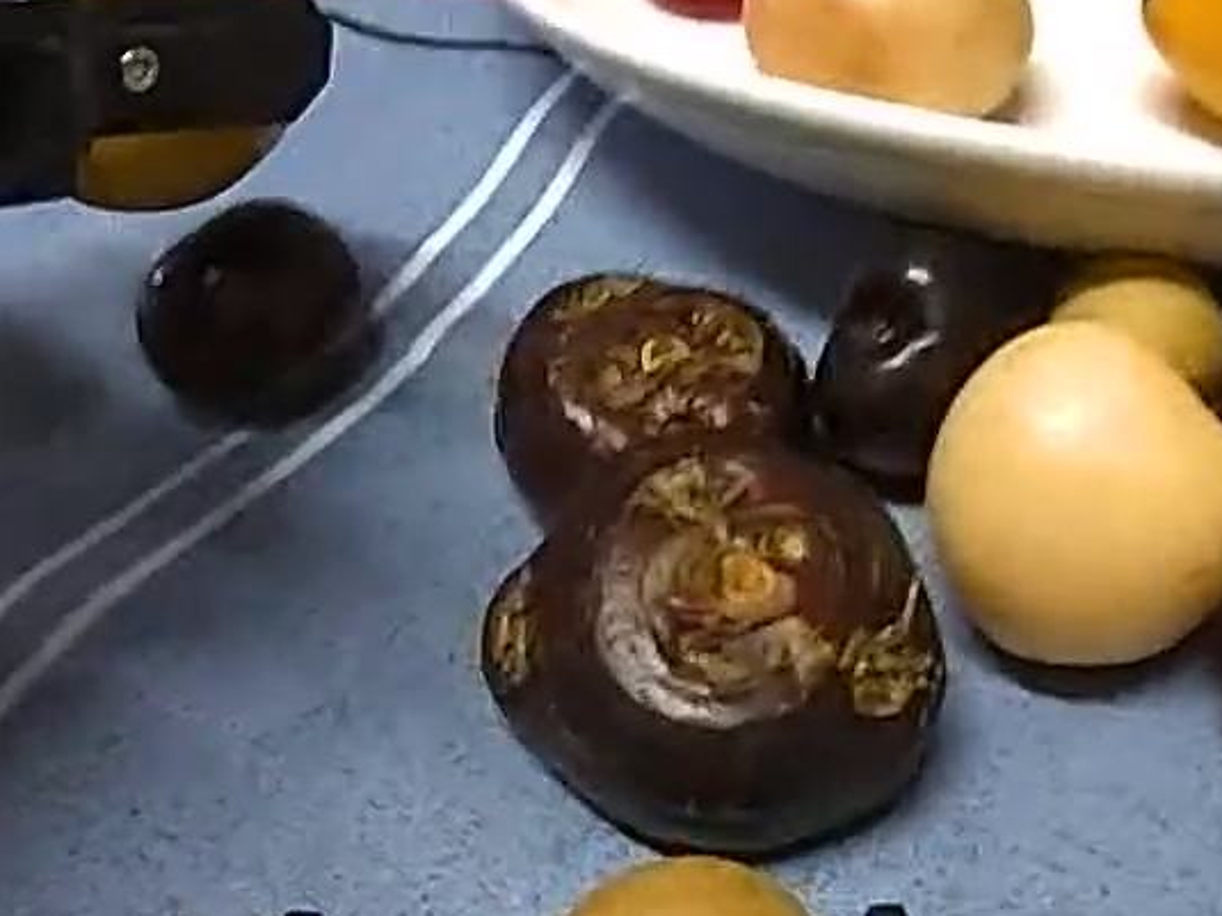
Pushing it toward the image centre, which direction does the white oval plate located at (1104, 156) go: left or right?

left

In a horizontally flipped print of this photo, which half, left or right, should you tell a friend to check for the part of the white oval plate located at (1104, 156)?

left

